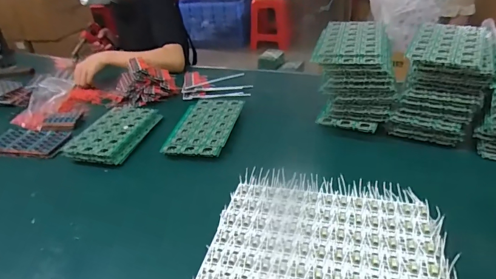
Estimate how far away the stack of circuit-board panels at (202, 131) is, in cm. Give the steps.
Edge pixels: (160, 151), (244, 101)
Physical size ~ 22.5 cm
Size in pixels = sqrt((244 - 160)**2 + (151 - 101)**2) = 98 px
Focal length ~ 370 px
Distance from the camera = focal length * physical size / size in pixels = 370 * 22.5 / 98 = 84.9 cm
